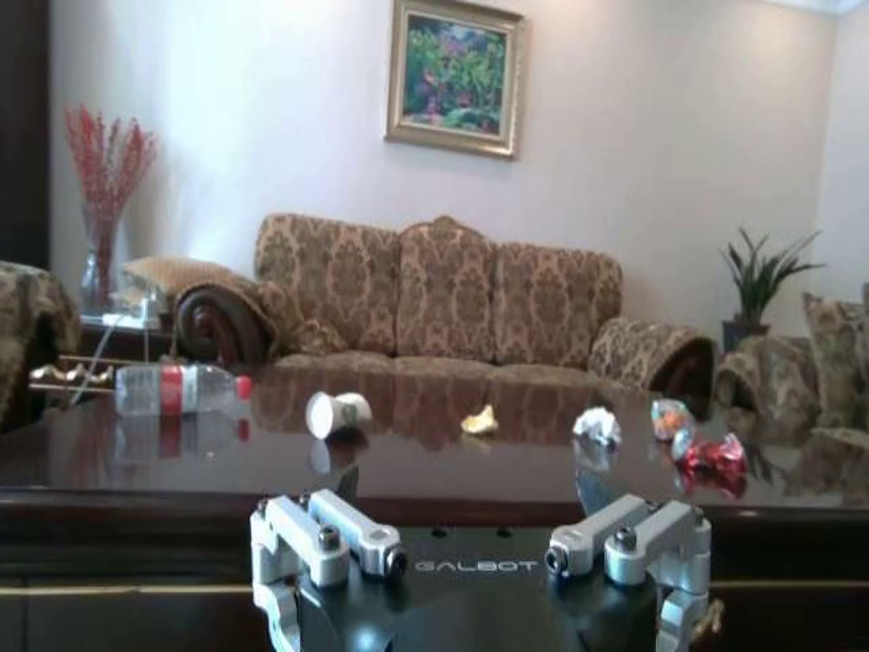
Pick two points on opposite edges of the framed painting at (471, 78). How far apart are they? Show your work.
Actual size ≈ 79.5 cm
Opposite edges: (389, 73), (521, 82)
Size in the image = √((521 − 389)² + (82 − 73)²) = 132 px
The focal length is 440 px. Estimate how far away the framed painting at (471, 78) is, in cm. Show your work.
Depth = focal length × actual size / size in the image = 440 × 79.5 / 132 = 265.0 cm
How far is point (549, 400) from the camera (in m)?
1.127
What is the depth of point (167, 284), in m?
1.949
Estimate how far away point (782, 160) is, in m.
2.979
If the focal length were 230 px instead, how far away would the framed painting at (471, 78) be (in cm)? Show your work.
Depth = focal length × actual size / size in the image = 230 × 79.5 / 132 = 138.5 cm
